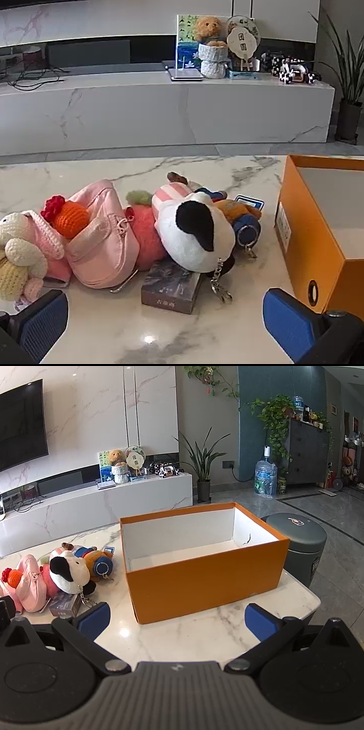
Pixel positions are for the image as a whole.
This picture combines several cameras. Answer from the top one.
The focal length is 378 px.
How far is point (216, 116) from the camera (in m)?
1.701
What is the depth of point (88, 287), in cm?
42.2
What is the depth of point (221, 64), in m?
1.671
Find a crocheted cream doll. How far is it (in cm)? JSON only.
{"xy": [12, 260], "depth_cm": 35.2}
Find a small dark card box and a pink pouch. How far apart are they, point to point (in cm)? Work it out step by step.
Small dark card box: at (173, 285), depth ≈ 39.5 cm
Pink pouch: at (103, 240), depth ≈ 41.0 cm
Difference in the image plane ≈ 9.0 cm
Depth difference = 41.0 - 39.5 = 1.5 cm
Distance = √(difference in the image plane² + depth difference²) = √(9.0² + 1.5²) = 9.1 cm
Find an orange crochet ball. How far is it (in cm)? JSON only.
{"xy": [72, 217], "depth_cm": 40.4}
